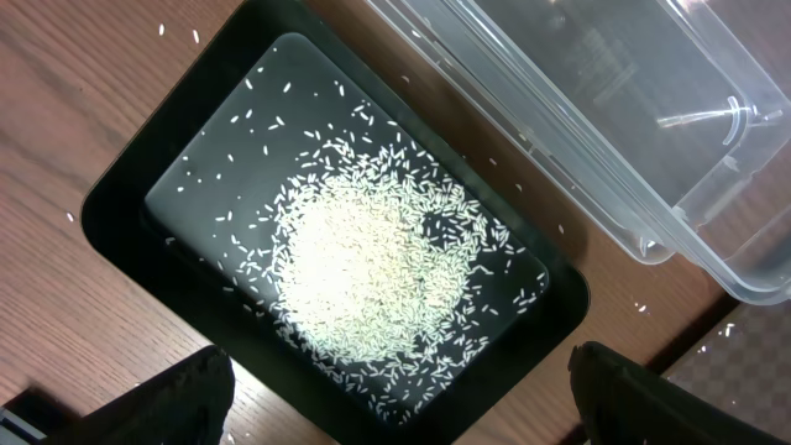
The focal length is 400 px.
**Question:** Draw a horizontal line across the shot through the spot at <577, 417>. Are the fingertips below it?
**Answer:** no

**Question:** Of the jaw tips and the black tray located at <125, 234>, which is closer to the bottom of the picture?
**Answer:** the jaw tips

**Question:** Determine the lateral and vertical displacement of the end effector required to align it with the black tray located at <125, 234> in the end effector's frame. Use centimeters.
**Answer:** 17.7 centimeters left, 4.8 centimeters down

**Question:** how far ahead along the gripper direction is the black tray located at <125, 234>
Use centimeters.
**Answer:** 15.8 centimeters

